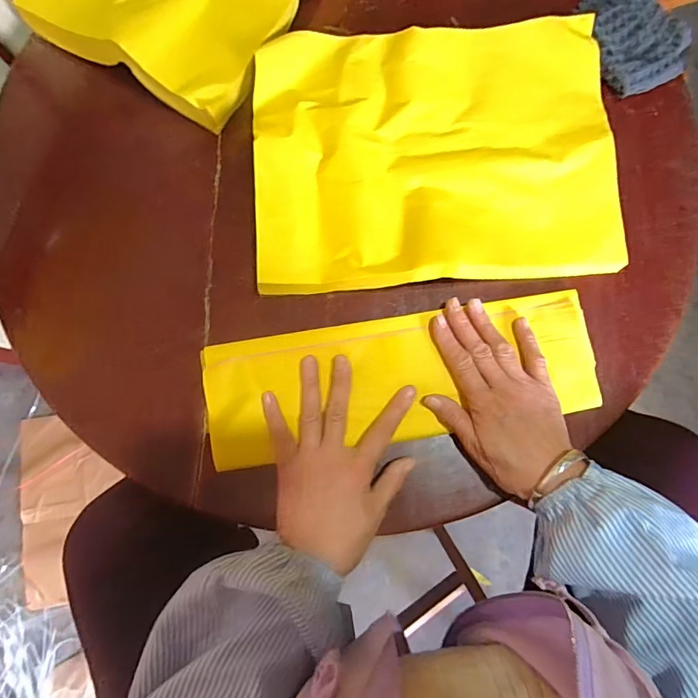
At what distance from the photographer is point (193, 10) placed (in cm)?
44.4

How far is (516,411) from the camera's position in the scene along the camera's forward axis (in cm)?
37.0

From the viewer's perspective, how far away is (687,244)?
1.379 feet

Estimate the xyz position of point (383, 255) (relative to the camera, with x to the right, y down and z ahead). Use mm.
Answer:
(32, -87, 402)

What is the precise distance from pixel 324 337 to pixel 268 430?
0.332 ft

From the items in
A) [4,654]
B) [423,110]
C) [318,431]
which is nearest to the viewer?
[318,431]

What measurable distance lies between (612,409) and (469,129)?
0.31 meters

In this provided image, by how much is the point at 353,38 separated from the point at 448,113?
4.97 inches

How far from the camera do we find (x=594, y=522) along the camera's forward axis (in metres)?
0.32

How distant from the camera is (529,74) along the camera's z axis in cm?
43.1

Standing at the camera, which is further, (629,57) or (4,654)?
(4,654)

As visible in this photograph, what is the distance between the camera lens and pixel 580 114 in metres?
0.43

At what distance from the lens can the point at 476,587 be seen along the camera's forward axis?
735 millimetres

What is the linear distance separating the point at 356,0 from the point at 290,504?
0.55 m

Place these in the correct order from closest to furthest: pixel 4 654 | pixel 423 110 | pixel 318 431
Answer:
pixel 318 431 → pixel 423 110 → pixel 4 654

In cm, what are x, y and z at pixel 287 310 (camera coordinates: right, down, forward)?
(-6.1, -3.8, 42.6)

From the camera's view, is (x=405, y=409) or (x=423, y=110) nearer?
(x=405, y=409)

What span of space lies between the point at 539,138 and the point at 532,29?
4.48 inches

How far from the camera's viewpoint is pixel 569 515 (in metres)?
0.33

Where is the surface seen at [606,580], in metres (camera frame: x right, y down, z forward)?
(0.183, 0.165, 0.307)

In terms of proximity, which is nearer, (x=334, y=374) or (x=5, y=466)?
(x=334, y=374)

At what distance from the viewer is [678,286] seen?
42.8 centimetres

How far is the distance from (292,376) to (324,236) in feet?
0.44
